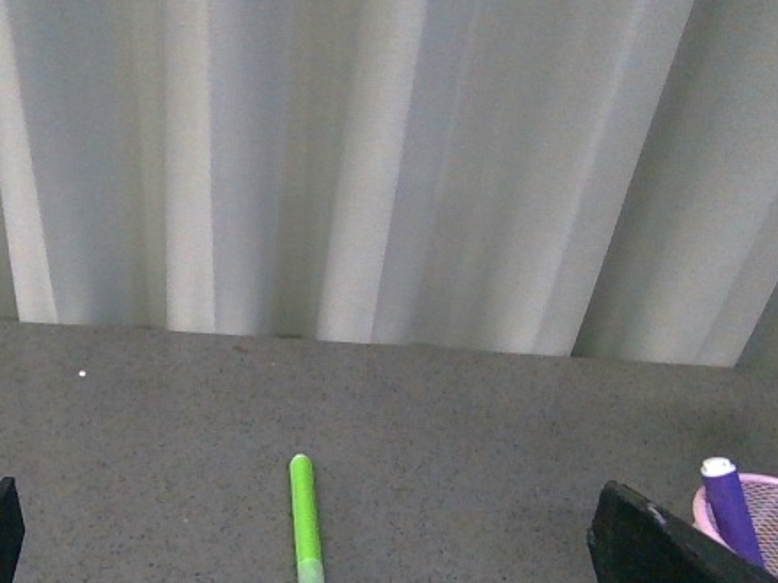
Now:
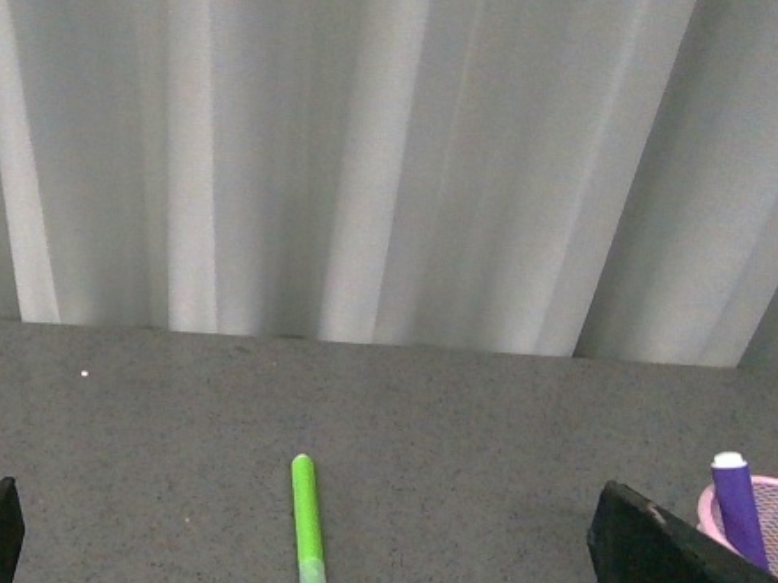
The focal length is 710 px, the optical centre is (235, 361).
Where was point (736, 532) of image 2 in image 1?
[729, 534]
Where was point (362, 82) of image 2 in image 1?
[360, 81]
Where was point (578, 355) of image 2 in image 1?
[577, 354]
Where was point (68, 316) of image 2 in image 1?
[66, 316]
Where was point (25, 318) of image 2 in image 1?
[23, 318]
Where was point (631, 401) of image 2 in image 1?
[630, 400]
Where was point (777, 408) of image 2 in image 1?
[775, 407]
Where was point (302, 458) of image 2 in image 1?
[300, 458]
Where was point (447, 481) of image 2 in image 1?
[446, 481]
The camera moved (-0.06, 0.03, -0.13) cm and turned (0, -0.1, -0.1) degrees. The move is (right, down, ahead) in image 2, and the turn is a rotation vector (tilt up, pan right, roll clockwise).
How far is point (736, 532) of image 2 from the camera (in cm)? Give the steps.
Match in image 1: (729, 534)
Lens distortion: small
Corrected for the turn = (729, 534) rotated by (0, 0.1, 0.1) degrees = (731, 535)
Parallax in x = 731 - 736 = -5 px, too small to triangulate
Estimated depth ~ 35.8 cm
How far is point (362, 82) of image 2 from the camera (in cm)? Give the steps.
Match in image 1: (360, 81)
Lens distortion: small
Corrected for the turn = (360, 81) rotated by (0, 0.1, 0.1) degrees = (362, 81)
Parallax in y = 81 - 82 = -1 px, too small to triangulate
Estimated depth ~ 54.9 cm
